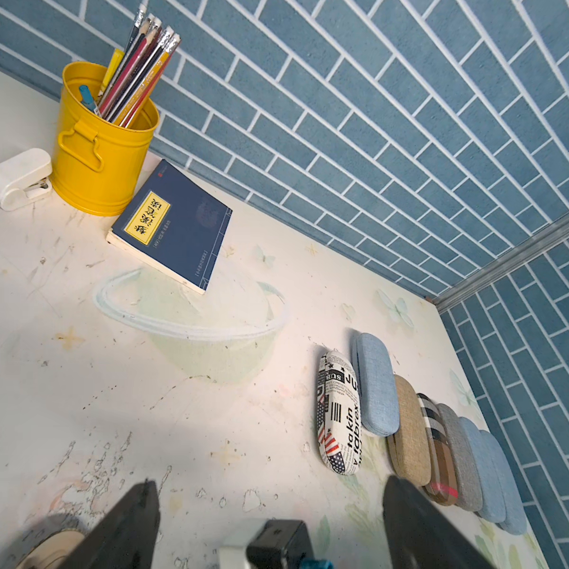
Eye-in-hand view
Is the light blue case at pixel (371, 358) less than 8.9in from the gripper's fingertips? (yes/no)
No
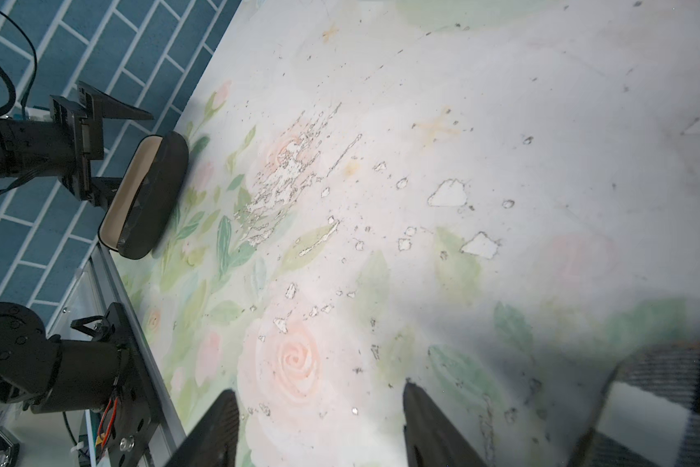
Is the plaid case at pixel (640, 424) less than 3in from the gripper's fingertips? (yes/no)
No
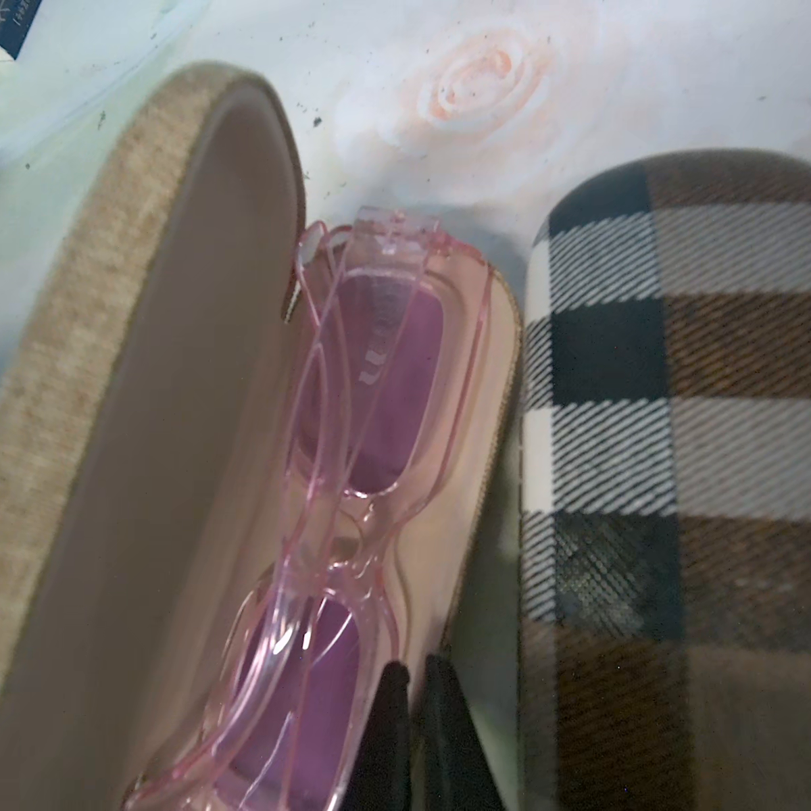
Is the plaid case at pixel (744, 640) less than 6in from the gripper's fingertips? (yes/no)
Yes
